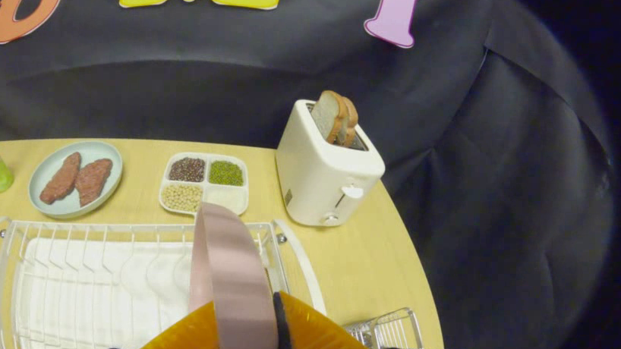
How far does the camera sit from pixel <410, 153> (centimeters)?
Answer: 87.5 centimeters
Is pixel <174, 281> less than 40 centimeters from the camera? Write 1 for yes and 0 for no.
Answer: 1
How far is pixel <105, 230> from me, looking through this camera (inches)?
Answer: 9.1 inches
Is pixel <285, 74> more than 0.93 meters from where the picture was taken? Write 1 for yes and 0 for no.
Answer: 0
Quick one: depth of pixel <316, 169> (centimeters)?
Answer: 34.9 centimeters
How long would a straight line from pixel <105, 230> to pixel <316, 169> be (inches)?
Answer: 12.3 inches
